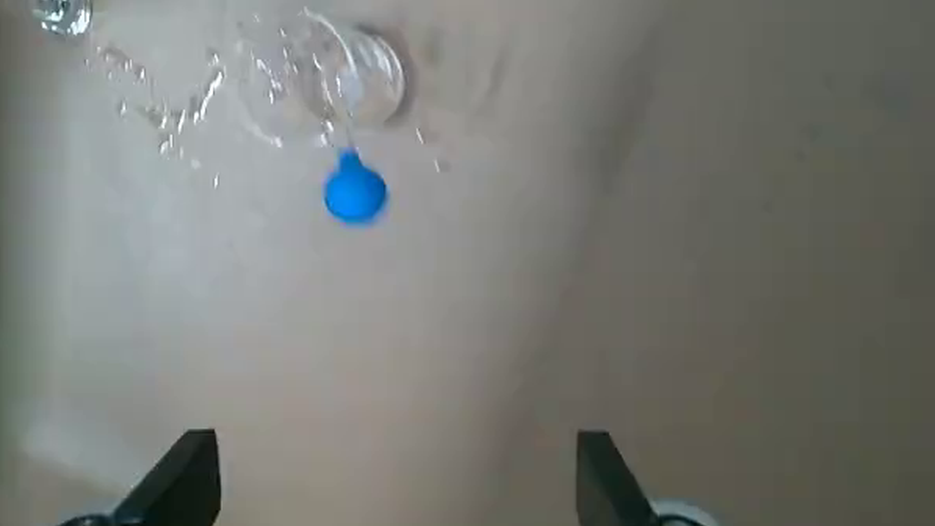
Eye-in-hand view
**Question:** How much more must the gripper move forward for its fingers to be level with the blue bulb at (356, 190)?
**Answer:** 0.174m or so.

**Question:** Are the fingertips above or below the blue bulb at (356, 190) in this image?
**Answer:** In the image, the fingertips are below the blue bulb at (356, 190).

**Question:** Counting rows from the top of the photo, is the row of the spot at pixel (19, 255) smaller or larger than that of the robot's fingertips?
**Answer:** The row number is smaller for the spot at pixel (19, 255).

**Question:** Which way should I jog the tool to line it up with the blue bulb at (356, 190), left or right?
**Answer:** Left!

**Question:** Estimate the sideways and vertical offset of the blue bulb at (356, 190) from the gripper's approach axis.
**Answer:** Shift 0.034m left and 0.053m up.

